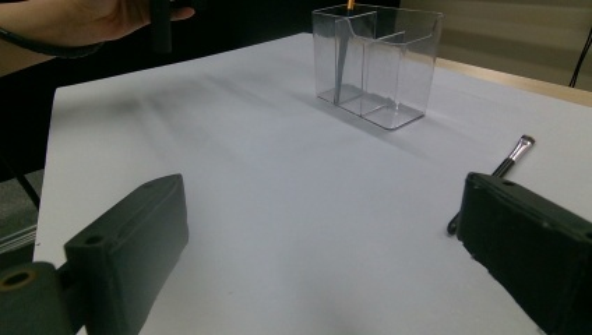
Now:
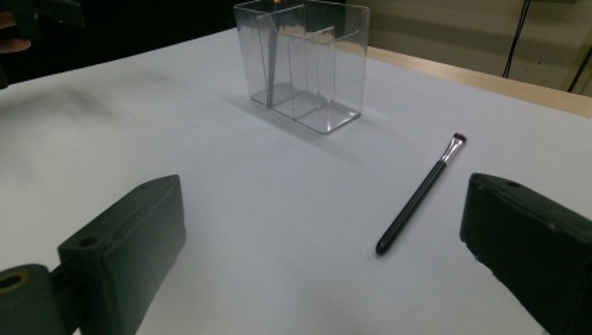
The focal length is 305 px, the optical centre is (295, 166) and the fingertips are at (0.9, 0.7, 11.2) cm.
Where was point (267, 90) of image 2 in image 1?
[335, 88]
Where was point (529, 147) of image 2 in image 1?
out of view
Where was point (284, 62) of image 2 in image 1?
[353, 63]
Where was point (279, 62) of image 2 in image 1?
[349, 63]
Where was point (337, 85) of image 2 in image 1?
[403, 87]
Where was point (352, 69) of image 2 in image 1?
[420, 71]
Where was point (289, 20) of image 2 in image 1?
[361, 25]
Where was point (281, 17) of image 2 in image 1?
[354, 22]
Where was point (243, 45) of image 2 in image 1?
[317, 47]
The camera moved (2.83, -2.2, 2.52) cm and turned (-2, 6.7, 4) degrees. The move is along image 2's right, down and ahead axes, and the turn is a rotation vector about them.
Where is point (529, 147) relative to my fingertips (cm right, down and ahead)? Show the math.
Match in image 1: out of view, so can't triangulate
Depth ≈ 25.0 cm
Right of the camera ≈ 19.5 cm
Down from the camera ≈ -1.6 cm
From the fingertips = (right, down, depth) - fingertips = (19.5, -1.6, 25.0) - (0.9, 0.7, 11.2) = (18.6, -2.3, 13.8) cm
Between the fingers? no
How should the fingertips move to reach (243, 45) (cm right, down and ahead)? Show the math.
Match in image 1: (317, 47)
Lens distortion: small
Without the rotation = (317, 47) rotated by (2, -6.7, -4) degrees = (273, 35)
Parallax in x = 273 - 243 = 30 px
Pixels from centre = 273 - 295 = -22 px
Depth = (focal length * move right - pixels from centre * move ahead) / parallax = (305 * 2.83 - (-22) * 2.52) / 30 = (863.15 - (-55.44)) / 30 = 918.59 / 30 = 30.6 cm
Right of the camera ≈ -5.2 cm
Down from the camera ≈ -12.3 cm
From the fingertips = (right, down, depth) - fingertips = (-5.2, -12.3, 30.6) - (0.9, 0.7, 11.2) = (-6.1, -13.0, 19.4) cm
Between the fingers? no
